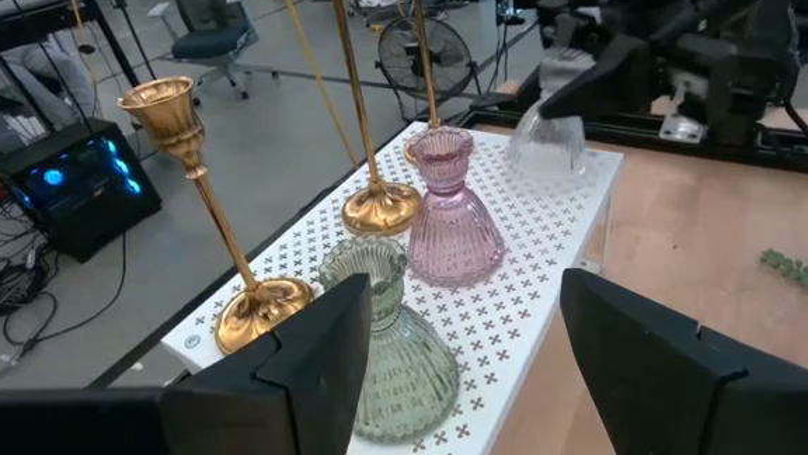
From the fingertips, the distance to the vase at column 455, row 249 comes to 7.1 in.
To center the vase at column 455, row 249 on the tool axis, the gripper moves 0.5 in to the right and 2.7 in down.
